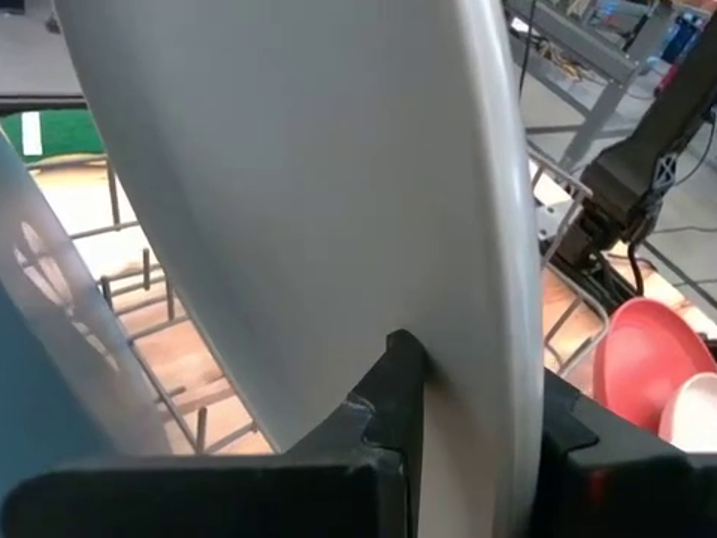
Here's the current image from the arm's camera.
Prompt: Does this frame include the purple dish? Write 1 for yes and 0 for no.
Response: 0

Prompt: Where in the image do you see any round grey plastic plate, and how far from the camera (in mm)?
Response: (309, 195), 123 millimetres

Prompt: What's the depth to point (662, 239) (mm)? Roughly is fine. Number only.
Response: 2535

